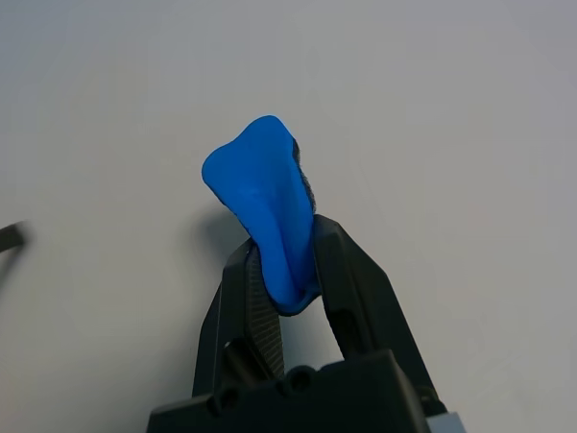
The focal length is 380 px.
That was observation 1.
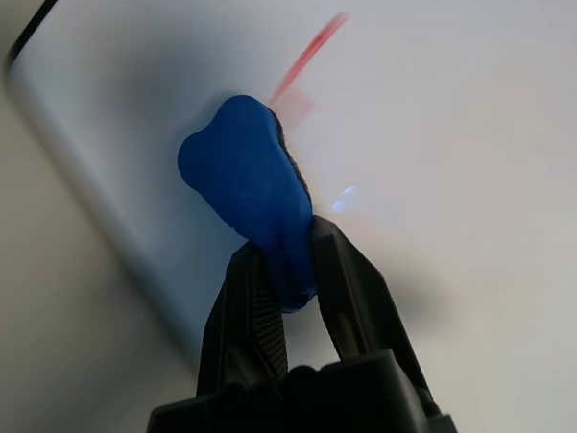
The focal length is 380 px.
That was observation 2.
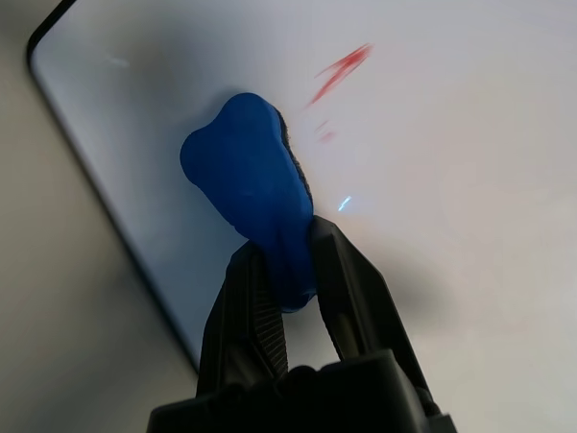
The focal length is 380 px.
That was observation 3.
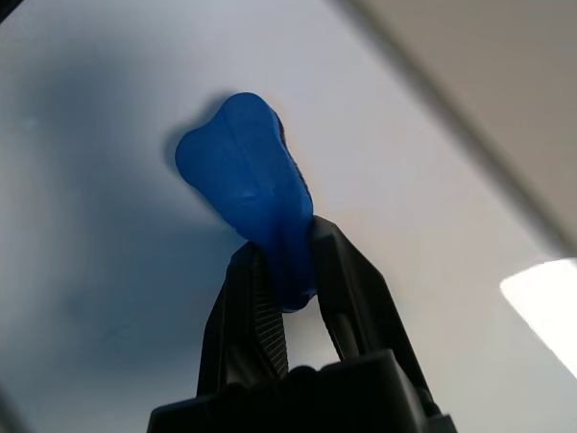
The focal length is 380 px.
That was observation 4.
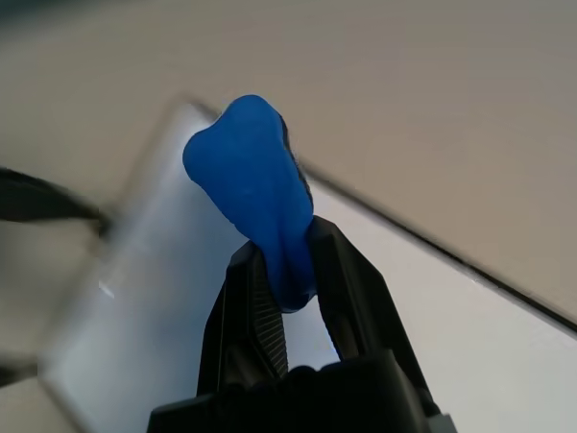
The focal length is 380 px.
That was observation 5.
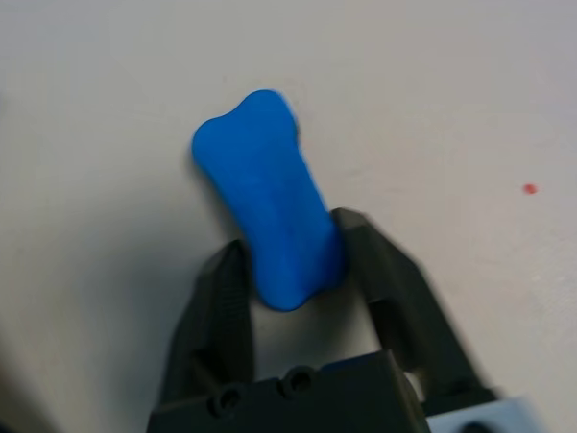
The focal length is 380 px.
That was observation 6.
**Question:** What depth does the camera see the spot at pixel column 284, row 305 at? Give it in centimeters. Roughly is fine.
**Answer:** 13 cm.

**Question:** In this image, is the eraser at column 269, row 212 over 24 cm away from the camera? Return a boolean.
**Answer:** False

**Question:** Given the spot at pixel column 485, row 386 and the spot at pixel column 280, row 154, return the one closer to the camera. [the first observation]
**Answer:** The spot at pixel column 280, row 154.

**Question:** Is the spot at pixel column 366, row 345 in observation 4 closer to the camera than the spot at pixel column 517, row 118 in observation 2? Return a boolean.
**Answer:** True

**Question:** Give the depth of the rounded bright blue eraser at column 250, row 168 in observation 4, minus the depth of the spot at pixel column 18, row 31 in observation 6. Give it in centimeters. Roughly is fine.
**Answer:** -5 cm.

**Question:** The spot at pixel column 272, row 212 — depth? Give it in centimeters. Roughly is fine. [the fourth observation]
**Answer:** 12 cm.

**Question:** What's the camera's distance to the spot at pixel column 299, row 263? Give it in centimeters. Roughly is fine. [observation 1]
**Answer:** 12 cm.

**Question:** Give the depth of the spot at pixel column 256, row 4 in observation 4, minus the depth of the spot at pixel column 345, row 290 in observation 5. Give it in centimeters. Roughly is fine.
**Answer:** 5 cm.

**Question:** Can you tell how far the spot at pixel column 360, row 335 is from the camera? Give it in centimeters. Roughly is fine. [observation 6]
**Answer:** 15 cm.

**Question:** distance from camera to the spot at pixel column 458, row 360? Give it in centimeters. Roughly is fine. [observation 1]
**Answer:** 16 cm.

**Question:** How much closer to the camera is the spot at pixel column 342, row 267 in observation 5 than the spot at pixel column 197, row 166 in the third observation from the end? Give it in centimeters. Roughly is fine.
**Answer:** 3 cm.

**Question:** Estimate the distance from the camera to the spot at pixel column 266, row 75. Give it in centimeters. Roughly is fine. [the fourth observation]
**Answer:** 14 cm.

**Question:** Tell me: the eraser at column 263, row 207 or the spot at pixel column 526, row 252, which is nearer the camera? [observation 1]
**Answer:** The eraser at column 263, row 207.

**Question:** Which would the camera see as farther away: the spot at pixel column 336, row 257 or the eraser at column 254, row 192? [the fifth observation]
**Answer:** The eraser at column 254, row 192.

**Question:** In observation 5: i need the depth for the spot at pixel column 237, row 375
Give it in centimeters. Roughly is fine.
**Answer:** 9 cm.

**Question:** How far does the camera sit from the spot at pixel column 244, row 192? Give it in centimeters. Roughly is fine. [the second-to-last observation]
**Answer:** 12 cm.

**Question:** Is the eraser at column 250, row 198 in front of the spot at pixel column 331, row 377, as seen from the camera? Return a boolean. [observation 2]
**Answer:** False

